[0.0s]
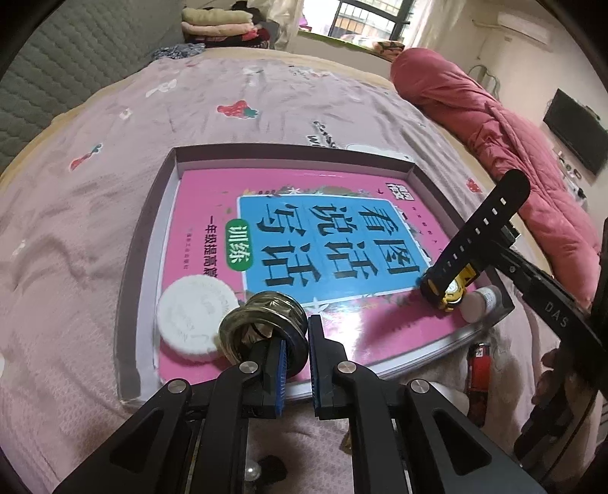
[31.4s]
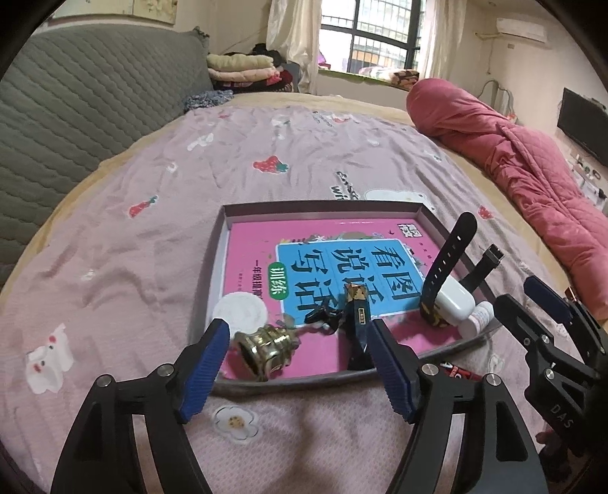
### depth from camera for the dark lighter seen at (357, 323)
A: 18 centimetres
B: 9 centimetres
A

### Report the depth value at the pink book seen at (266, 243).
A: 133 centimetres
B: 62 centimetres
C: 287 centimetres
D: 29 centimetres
D

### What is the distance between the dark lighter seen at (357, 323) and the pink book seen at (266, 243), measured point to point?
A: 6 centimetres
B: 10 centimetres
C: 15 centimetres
C

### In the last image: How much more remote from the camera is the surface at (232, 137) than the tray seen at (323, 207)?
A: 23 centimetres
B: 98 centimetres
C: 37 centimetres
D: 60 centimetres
A

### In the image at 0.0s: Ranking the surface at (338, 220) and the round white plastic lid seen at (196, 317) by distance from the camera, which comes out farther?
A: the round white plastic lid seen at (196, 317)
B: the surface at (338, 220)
B

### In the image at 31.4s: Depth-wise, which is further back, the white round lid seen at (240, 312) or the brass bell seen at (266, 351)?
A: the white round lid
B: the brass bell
A

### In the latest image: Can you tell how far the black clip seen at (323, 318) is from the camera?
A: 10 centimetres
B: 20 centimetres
B

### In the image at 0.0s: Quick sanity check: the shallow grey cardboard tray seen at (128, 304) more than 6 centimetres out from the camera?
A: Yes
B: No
A

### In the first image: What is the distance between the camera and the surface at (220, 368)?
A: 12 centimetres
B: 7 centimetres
A

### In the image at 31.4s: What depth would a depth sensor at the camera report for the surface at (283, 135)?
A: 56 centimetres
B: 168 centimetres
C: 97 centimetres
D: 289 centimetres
A

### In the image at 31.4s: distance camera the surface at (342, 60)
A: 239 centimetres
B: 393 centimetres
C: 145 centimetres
A

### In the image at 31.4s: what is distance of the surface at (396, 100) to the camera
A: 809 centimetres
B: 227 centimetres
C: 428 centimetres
B

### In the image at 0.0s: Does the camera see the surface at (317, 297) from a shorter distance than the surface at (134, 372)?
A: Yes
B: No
B

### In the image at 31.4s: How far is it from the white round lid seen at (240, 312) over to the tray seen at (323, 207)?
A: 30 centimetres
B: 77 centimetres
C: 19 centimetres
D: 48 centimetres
C

